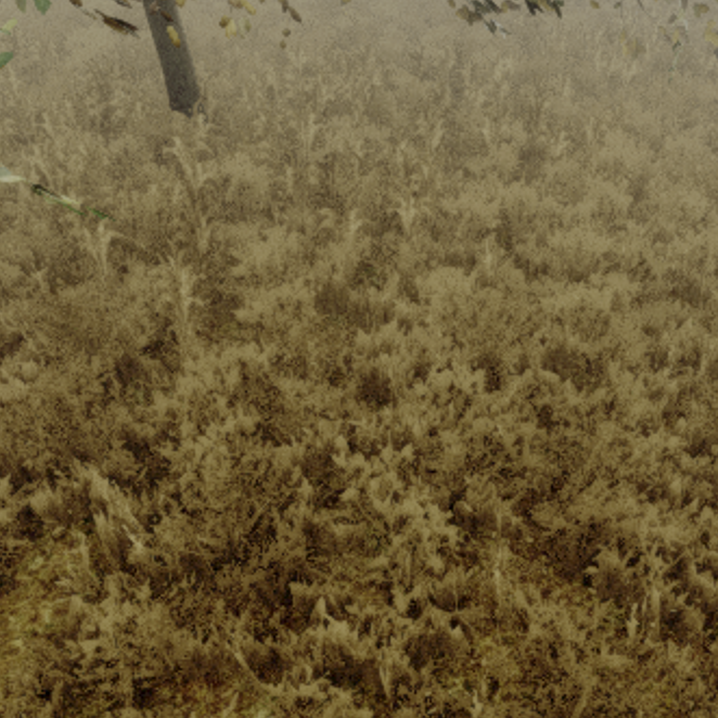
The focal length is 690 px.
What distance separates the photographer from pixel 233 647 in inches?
130

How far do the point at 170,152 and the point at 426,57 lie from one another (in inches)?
228

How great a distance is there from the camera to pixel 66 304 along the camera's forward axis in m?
5.06

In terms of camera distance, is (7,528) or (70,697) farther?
(7,528)

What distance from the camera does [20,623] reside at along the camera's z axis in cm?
372

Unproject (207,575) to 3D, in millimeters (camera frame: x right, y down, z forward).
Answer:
(-833, 1227, 3885)

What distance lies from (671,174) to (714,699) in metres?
7.10

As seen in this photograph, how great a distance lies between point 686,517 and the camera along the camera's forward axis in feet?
12.5

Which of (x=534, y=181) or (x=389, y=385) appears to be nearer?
(x=389, y=385)

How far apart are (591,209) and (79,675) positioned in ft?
20.4

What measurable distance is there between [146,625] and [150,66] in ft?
32.0

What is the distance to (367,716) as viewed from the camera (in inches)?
107

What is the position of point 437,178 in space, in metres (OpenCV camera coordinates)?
(0.81, -1.74, 7.14)

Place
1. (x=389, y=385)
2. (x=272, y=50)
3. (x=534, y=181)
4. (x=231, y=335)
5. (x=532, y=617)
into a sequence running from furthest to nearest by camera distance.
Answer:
(x=272, y=50)
(x=534, y=181)
(x=231, y=335)
(x=389, y=385)
(x=532, y=617)

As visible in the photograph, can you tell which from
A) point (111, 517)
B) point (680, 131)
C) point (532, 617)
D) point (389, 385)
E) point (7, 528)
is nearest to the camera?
point (532, 617)

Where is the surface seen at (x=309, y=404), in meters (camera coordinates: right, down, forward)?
(-0.29, 0.31, 4.44)

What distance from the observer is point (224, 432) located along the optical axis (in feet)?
13.9

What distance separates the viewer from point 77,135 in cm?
800

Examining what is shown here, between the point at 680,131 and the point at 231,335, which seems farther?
the point at 680,131

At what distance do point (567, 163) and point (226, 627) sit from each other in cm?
660

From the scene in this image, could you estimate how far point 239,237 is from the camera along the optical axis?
663 cm

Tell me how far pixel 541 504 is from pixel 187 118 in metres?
6.08

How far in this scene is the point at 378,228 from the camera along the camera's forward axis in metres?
7.27
